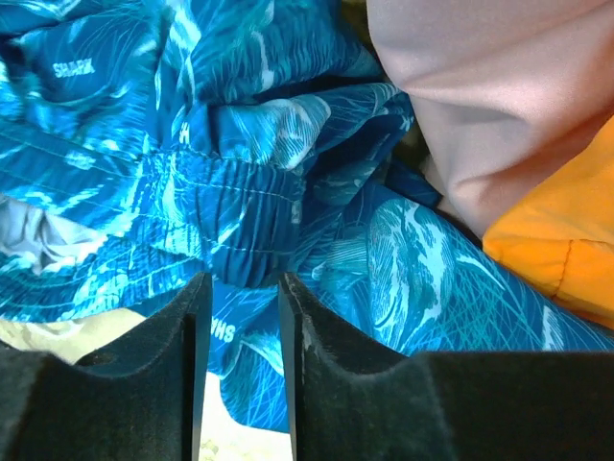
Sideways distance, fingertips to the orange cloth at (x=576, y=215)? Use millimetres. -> 89 mm to the right
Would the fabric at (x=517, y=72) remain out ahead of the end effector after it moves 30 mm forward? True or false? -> False
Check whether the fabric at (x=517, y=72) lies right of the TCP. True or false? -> True
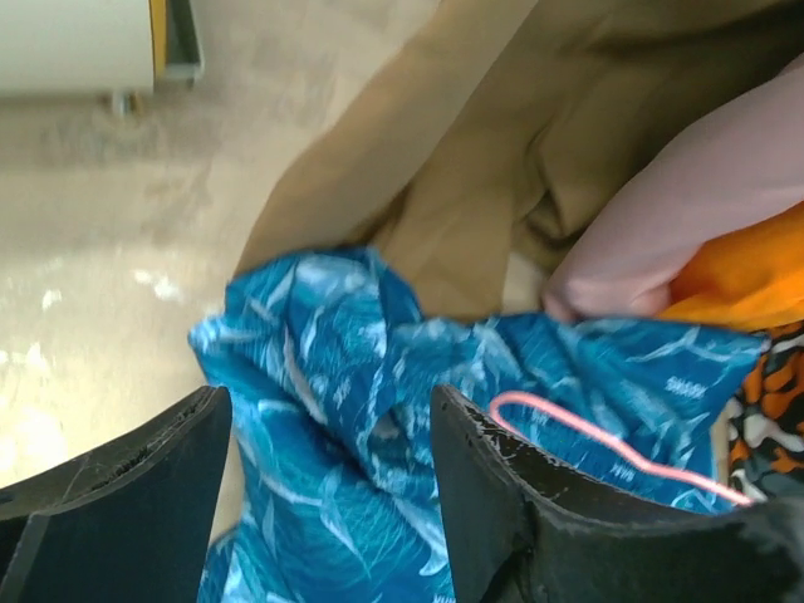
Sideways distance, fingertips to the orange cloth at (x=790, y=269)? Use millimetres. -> 259 mm to the right
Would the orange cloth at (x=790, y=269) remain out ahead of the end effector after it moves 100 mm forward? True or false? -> True
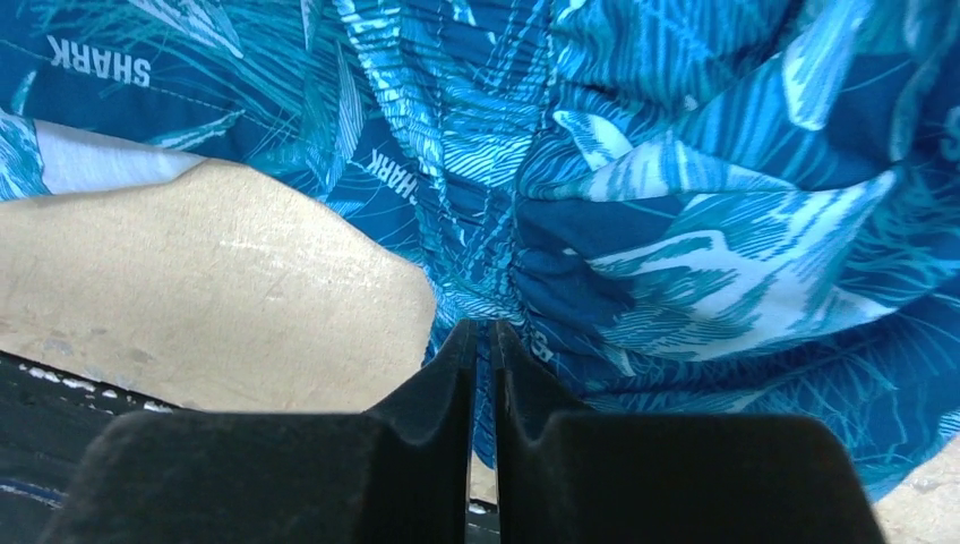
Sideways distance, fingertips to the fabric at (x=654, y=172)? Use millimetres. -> 40 mm to the right
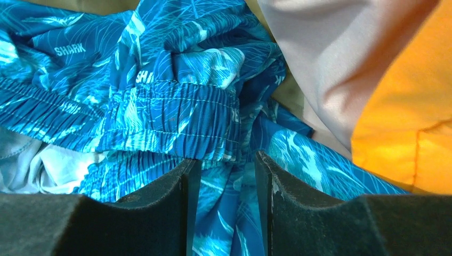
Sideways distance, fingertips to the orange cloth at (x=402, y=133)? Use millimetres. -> 79 mm to the right
